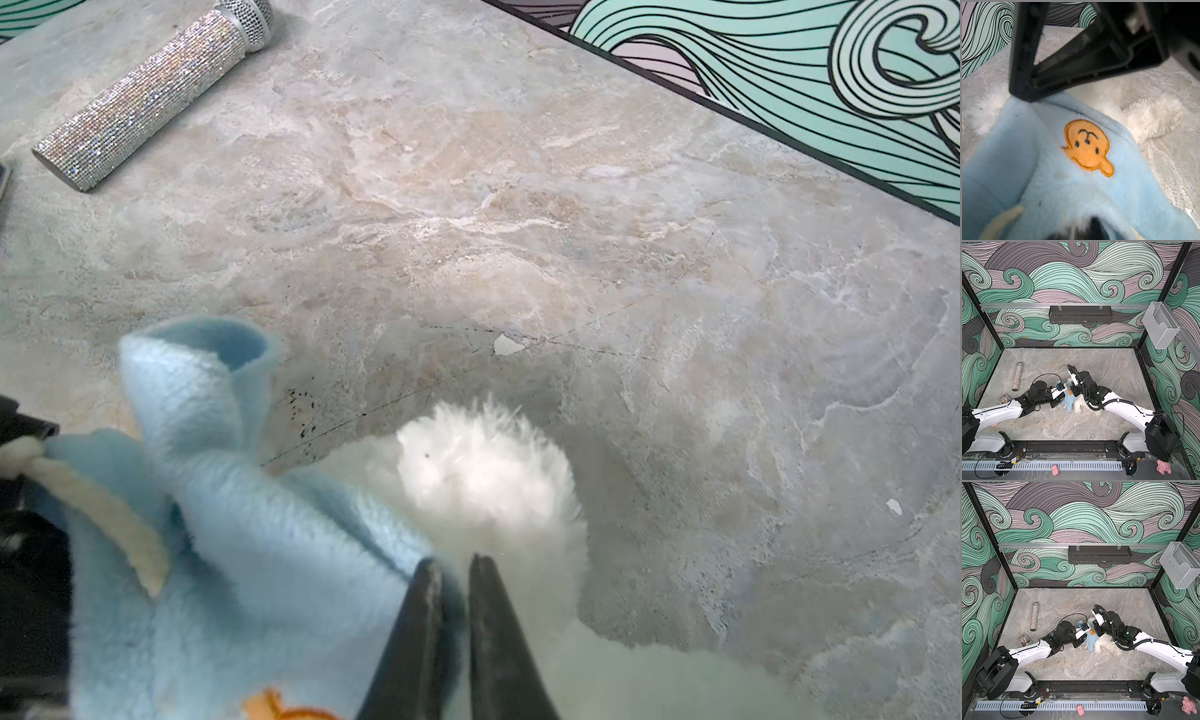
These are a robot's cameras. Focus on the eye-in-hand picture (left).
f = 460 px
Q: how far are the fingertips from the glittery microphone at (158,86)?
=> about 42.9 centimetres
